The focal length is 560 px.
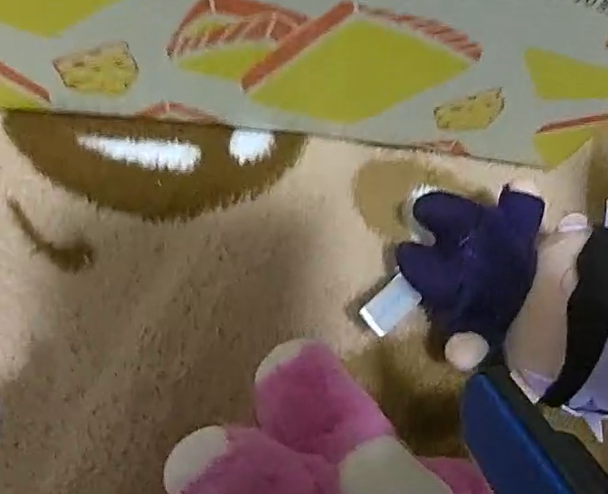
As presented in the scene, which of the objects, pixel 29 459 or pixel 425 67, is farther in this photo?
pixel 425 67

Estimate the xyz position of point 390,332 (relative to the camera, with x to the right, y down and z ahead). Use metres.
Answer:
(0.029, 0.028, 0.182)

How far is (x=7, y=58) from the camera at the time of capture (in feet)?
0.486

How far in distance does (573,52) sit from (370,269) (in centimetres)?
9.8

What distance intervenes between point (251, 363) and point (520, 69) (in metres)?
0.124

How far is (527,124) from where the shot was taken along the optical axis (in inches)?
7.54

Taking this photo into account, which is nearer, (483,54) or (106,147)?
(483,54)

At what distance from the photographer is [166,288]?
170 mm

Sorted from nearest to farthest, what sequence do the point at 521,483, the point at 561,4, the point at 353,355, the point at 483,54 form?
1. the point at 521,483
2. the point at 561,4
3. the point at 483,54
4. the point at 353,355

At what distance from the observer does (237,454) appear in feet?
0.387

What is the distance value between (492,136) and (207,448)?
0.151 metres

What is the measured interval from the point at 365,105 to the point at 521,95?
0.178 ft

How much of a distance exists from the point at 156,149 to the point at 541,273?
0.136 metres

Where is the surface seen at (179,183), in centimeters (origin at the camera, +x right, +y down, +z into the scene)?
(-4.2, -2.2, 18.5)

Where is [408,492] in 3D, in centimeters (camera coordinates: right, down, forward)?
(2.8, 6.2, 13.0)

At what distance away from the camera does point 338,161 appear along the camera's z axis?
0.203 metres

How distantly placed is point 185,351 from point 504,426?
101 millimetres

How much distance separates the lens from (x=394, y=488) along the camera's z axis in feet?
0.424

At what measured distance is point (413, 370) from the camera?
0.590 ft

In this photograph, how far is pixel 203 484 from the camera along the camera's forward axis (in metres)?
0.112

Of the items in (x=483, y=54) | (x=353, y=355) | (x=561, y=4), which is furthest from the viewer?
(x=353, y=355)

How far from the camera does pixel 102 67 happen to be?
157mm

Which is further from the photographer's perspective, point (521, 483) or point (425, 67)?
point (425, 67)
